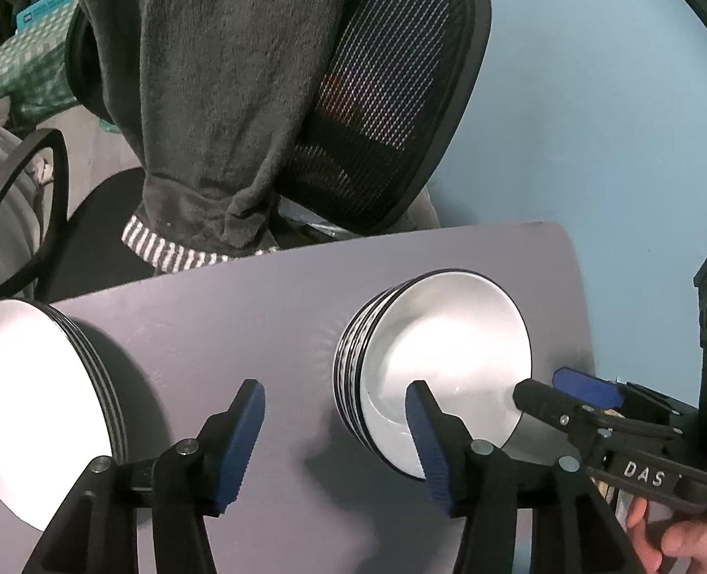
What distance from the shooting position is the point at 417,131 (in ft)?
0.684

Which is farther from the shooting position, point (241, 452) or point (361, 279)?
point (361, 279)

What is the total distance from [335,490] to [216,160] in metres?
0.339

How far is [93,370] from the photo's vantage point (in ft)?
0.390

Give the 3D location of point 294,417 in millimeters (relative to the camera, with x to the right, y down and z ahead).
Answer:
(-39, 88, 196)

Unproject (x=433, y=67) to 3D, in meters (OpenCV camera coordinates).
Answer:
(0.057, -0.150, 0.170)

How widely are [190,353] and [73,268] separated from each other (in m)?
0.329

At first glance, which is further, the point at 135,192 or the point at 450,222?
the point at 450,222

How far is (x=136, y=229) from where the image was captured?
1.135 ft

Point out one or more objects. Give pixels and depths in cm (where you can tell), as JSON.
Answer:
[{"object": "black mesh office chair", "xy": [385, 115]}, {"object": "grey table", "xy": [233, 318], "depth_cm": 19.4}, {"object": "light blue wall", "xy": [589, 115]}, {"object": "dark grey garment", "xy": [212, 115], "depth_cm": 24.9}]

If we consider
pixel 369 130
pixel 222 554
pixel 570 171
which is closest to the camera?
pixel 222 554

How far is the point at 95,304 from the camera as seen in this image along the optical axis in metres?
0.162

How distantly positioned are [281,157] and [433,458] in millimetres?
300

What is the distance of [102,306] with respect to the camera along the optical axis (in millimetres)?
164

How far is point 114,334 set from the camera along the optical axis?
16.3 cm

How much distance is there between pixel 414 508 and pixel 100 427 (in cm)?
23.6

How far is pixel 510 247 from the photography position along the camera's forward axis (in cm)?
25.9

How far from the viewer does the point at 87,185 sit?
27.86 inches
